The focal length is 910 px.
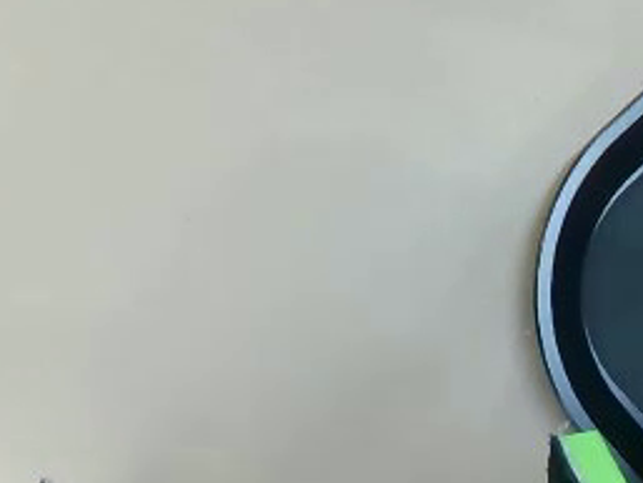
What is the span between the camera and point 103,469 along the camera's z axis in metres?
0.25

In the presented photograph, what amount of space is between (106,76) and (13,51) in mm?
32

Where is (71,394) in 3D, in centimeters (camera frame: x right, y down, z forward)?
(-7.1, 4.4, 25.1)

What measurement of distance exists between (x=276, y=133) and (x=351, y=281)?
0.151 feet

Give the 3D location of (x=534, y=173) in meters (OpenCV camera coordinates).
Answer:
(0.058, -0.018, 0.244)

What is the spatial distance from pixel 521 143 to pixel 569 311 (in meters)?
0.05

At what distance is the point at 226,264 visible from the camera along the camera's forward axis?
0.25m

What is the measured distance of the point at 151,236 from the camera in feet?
0.83

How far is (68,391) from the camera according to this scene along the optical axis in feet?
0.82

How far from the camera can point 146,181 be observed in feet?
0.83

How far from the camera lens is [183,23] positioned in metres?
0.26

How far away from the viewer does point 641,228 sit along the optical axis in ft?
0.78

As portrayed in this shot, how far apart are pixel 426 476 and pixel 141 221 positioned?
106 millimetres

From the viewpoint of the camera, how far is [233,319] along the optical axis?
0.25m

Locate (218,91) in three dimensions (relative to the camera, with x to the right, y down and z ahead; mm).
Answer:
(-29, -42, 255)

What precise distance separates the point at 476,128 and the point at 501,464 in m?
0.09

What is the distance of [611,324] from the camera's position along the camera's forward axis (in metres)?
0.24

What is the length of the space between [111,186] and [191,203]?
2.4 centimetres
